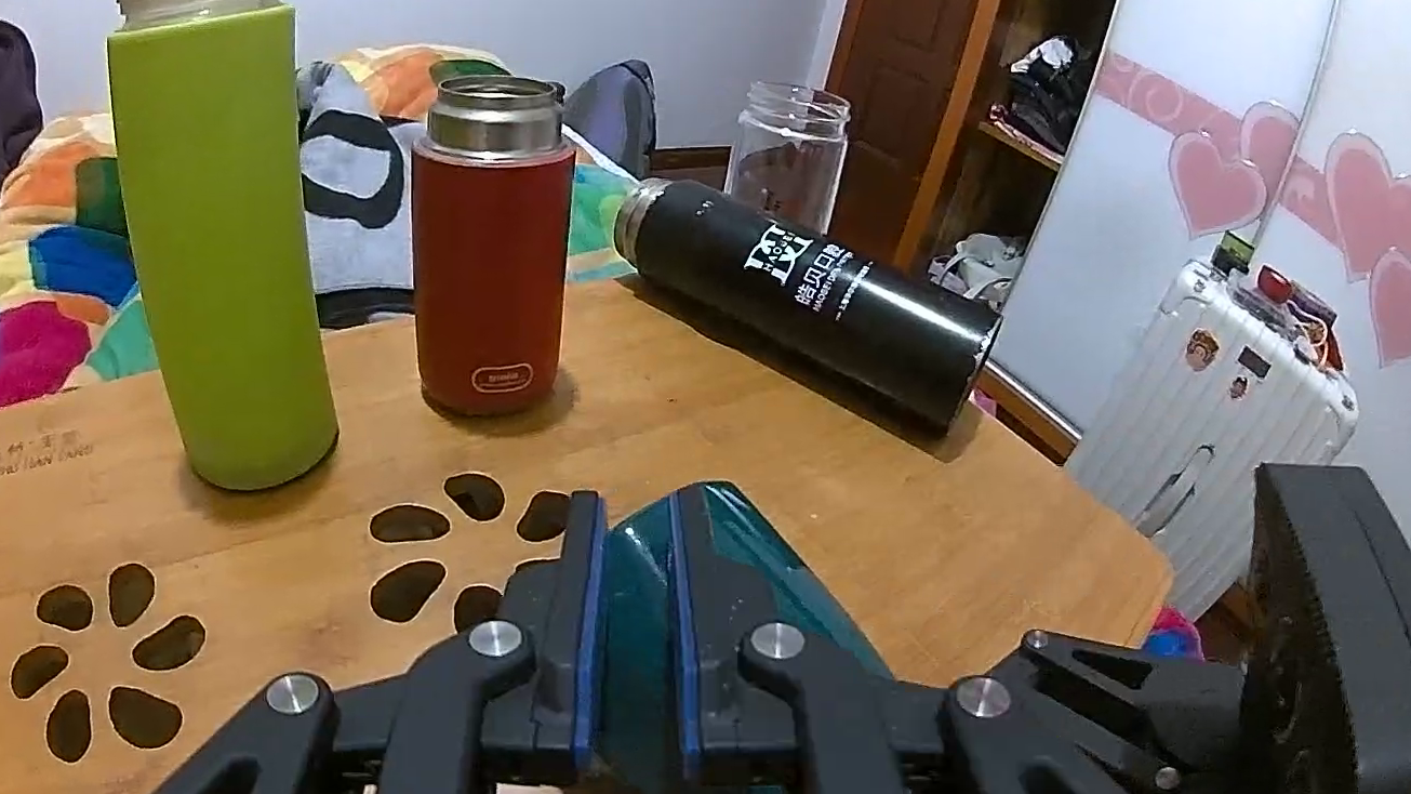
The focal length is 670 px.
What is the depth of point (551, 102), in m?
0.225
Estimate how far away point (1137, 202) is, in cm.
107.0
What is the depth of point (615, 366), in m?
0.313
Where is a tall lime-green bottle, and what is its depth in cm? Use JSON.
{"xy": [203, 52], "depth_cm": 13.5}
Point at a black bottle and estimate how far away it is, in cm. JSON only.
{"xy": [882, 331], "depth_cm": 28.5}
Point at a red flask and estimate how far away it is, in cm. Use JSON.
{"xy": [492, 170], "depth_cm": 21.0}
